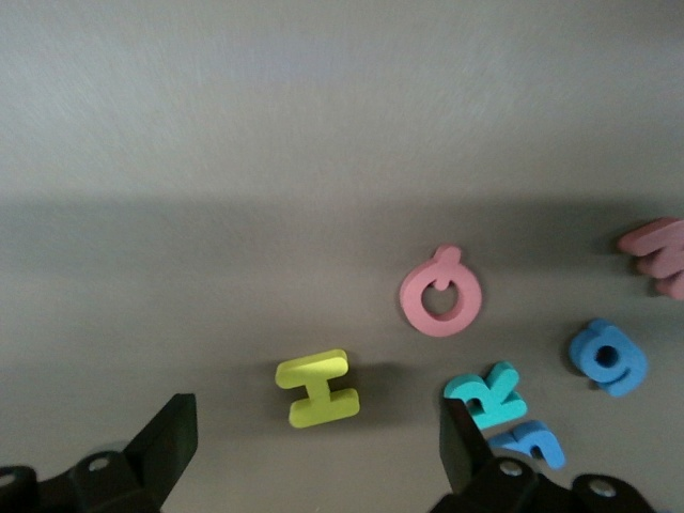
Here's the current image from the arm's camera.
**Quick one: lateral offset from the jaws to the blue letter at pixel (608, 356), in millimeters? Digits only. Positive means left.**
-128

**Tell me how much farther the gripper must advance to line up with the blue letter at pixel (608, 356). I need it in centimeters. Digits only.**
2

